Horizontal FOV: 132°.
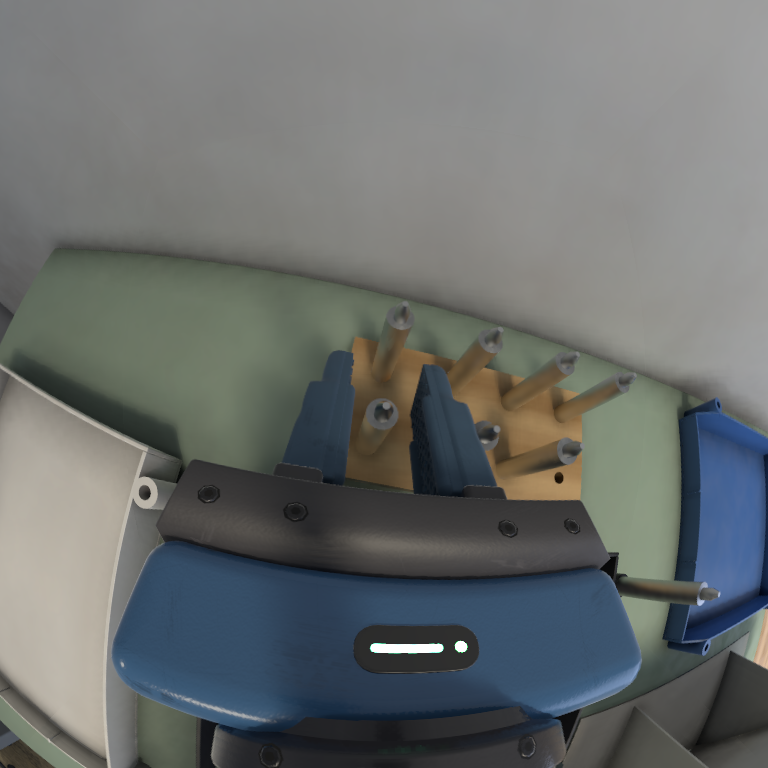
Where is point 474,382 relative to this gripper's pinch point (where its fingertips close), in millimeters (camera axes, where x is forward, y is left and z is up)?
(80, -65, 1)

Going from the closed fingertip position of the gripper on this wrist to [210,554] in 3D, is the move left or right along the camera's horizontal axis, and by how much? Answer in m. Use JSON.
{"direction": "left", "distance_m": 0.029}

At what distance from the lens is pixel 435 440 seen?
10.2 cm

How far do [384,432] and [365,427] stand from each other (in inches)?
0.40

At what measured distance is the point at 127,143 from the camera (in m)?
0.14

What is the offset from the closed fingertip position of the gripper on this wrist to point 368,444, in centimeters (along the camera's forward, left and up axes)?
(1.9, 0.8, -3.2)

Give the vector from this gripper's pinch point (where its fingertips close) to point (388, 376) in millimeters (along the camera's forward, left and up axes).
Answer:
(63, -3, 5)

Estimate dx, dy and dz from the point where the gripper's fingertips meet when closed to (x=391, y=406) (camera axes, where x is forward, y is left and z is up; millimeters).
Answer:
(-20, -3, -9)

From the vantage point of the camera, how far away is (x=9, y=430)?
0.17 m

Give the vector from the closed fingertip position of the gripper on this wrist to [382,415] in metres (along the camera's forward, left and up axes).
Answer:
(-0.020, 0.000, -0.012)

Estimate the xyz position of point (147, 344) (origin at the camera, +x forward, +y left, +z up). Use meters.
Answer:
(0.225, 0.194, 0.032)

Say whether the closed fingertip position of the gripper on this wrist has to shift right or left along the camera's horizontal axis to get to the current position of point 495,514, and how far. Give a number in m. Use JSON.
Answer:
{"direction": "right", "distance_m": 0.024}

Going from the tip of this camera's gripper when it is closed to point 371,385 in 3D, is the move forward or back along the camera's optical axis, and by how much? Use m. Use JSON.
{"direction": "forward", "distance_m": 0.068}

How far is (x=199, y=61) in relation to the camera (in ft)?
0.32

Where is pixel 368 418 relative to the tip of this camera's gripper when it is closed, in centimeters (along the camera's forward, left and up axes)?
(-1.3, 0.6, -1.4)

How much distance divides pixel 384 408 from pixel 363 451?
7.2cm

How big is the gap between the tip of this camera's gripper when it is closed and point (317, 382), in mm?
43

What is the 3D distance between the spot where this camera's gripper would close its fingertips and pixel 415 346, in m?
0.11

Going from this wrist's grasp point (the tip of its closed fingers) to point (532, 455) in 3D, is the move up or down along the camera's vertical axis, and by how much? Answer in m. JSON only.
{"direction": "down", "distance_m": 0.040}
